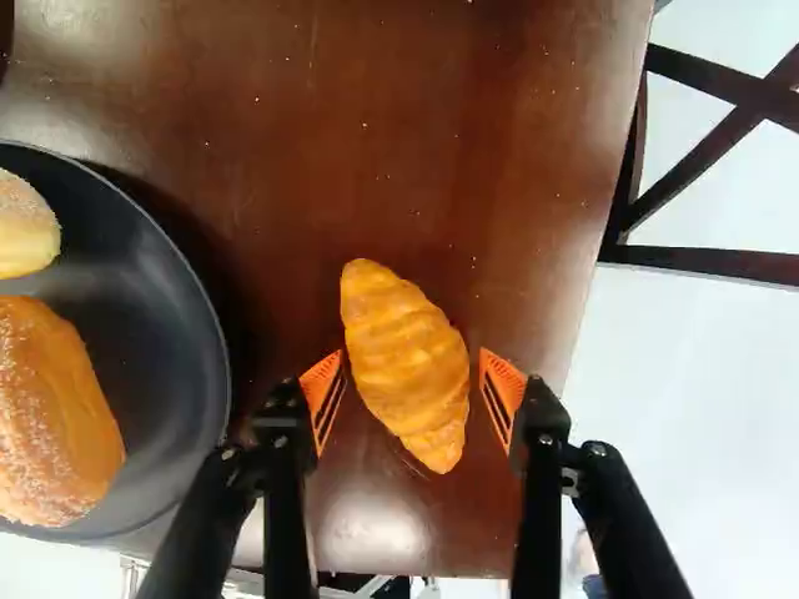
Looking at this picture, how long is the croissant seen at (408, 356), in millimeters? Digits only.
105
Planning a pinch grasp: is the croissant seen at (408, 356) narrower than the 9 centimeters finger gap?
Yes.
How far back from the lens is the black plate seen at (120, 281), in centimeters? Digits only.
17.8
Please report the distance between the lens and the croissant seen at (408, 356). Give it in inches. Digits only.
6.2
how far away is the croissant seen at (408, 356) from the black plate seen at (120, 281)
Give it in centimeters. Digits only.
18.1
